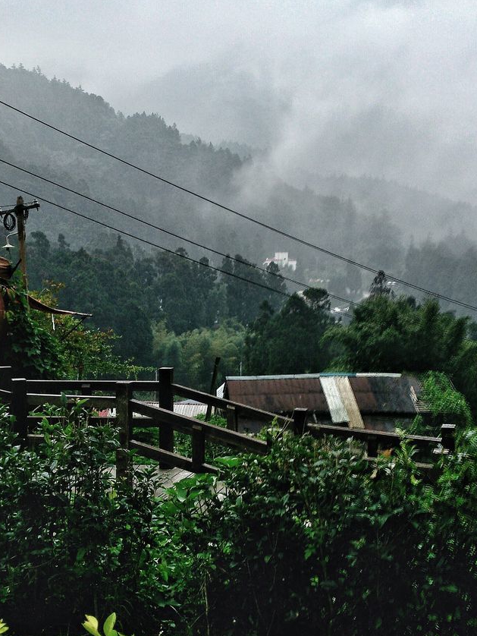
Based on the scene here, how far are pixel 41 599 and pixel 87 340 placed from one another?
22.7 m

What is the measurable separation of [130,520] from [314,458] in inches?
41.8

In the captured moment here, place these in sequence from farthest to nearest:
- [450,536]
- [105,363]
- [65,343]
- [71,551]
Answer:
[105,363] → [65,343] → [71,551] → [450,536]

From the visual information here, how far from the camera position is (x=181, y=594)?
11.8 feet

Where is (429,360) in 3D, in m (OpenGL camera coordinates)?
(11.55, -2.56, -44.36)

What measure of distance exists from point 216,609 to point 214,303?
73.2m

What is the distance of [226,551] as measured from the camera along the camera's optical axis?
132 inches

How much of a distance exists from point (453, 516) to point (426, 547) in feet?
0.59

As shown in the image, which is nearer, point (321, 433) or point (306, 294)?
point (321, 433)

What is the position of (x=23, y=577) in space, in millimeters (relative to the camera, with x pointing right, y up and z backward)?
(-1127, -1361, -3796)

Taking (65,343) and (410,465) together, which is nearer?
(410,465)

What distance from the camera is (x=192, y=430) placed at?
4.97 meters

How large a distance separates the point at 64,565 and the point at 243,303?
245 ft

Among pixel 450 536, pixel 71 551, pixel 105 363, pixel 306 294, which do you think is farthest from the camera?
pixel 306 294

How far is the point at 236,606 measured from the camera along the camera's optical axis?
3298 millimetres

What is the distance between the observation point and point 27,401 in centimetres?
602

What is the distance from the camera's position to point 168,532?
3.81 m

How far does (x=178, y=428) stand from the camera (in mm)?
5289

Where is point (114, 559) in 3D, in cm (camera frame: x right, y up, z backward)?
(-63, -123, -368)

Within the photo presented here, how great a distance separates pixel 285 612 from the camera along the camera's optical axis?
321cm

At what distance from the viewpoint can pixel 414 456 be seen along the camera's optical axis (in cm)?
338

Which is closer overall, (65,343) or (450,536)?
(450,536)

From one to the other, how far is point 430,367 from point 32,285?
31599mm
